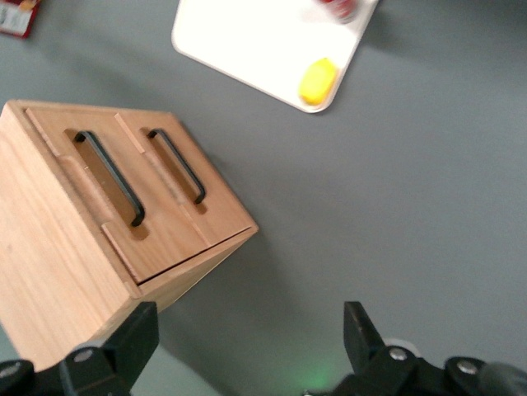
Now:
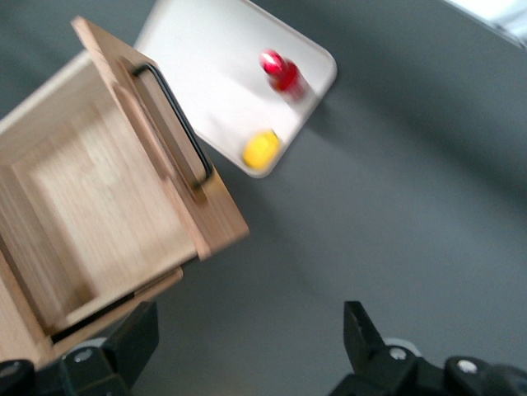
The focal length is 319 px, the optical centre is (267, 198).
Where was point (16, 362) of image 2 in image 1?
on the gripper
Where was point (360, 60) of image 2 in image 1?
out of view
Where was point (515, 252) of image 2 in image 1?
out of view
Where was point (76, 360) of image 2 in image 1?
on the gripper
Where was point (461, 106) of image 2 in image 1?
out of view
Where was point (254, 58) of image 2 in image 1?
out of view
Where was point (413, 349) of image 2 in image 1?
on the gripper
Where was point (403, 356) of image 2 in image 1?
on the gripper
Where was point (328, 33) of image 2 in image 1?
out of view
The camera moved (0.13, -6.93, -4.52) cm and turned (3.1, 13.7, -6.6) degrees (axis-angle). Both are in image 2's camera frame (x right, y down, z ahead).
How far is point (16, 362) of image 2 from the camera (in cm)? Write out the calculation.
In image 1: it moves with the camera, so can't triangulate
Estimated depth: about 9.4 cm
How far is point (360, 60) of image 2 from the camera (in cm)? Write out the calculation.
In image 1: out of view, so can't triangulate
Estimated depth: about 57.5 cm
